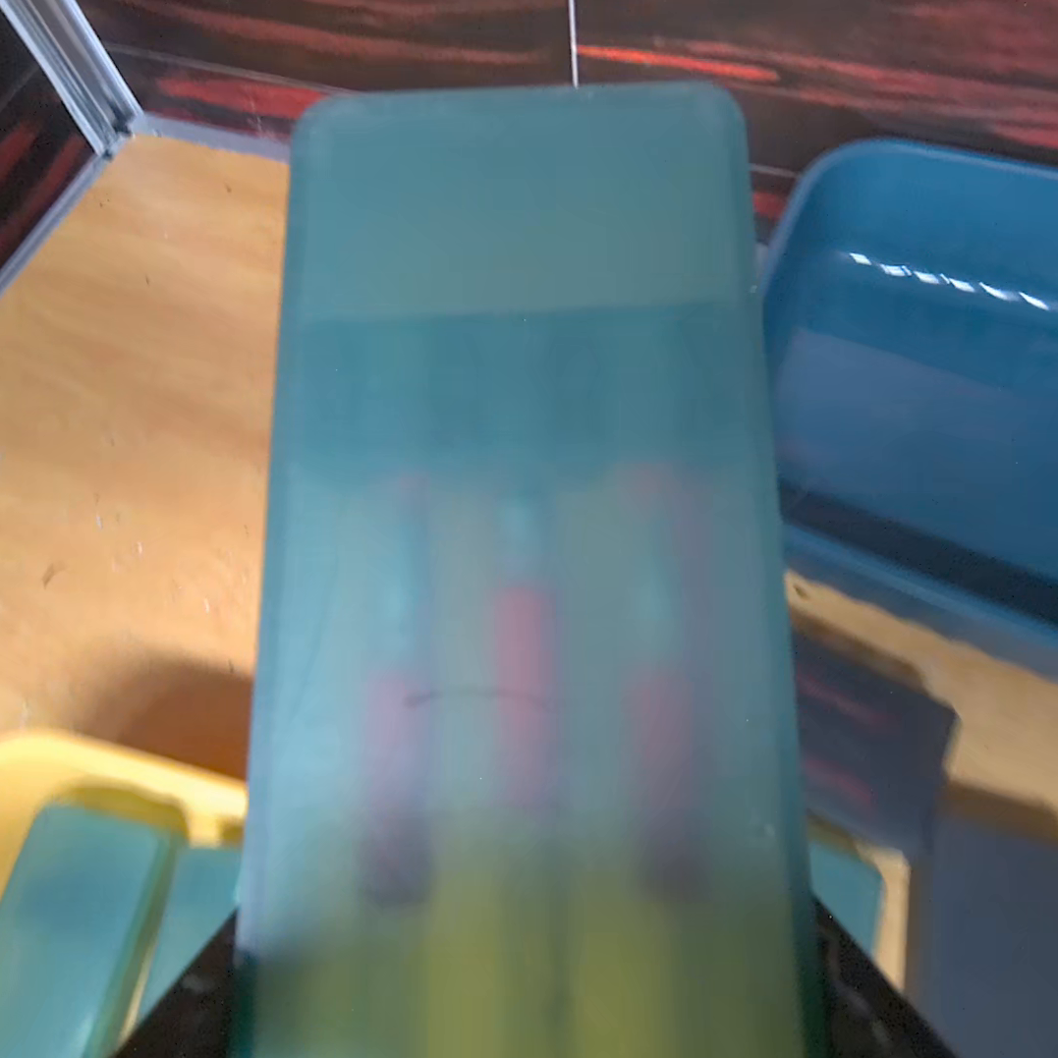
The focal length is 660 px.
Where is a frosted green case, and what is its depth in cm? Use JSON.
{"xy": [521, 367], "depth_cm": 9.2}
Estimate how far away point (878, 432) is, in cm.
38.5
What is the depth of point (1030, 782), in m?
0.31
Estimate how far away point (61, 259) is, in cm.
53.0
